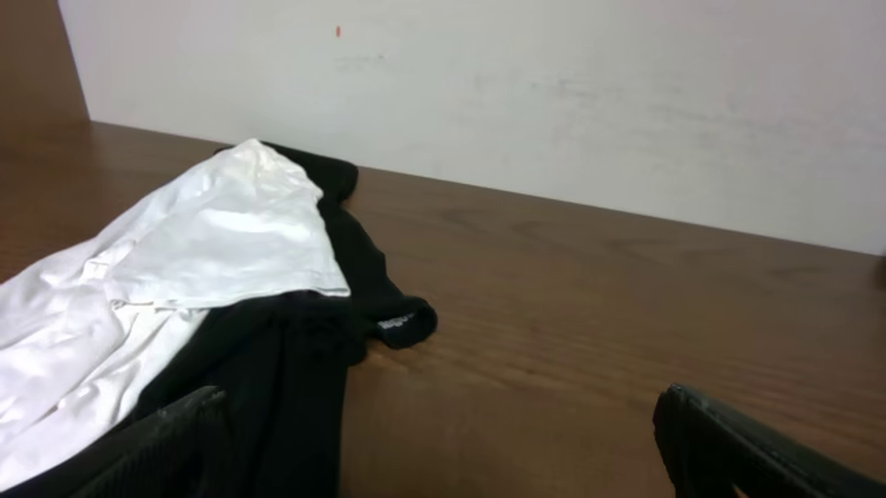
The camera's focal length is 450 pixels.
> Quick one: fingertip distance to the white cloth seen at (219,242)?
(a) 33 cm
(b) 62 cm
a
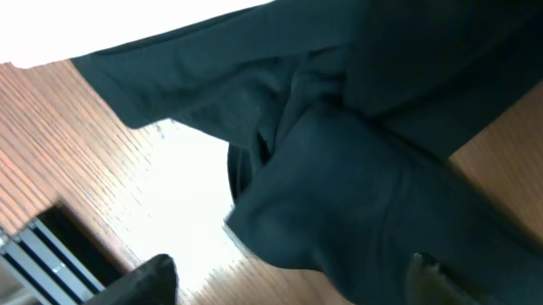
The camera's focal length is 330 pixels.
> Quick one: fingertip distance to the white cloth seen at (57,13)?
(a) 8 cm
(b) 23 cm
(c) 13 cm
(d) 40 cm
b
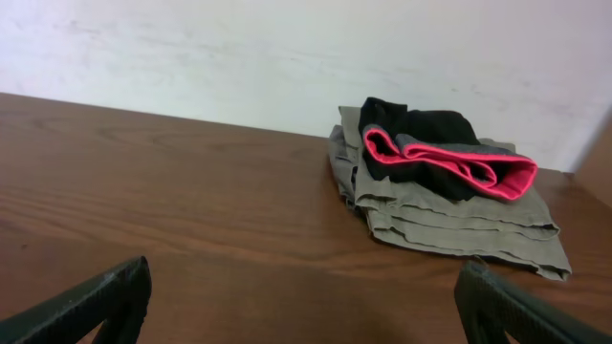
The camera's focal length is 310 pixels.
> Quick one: fingertip distance to the black cloth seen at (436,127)?
(a) 82 cm
(b) 42 cm
b
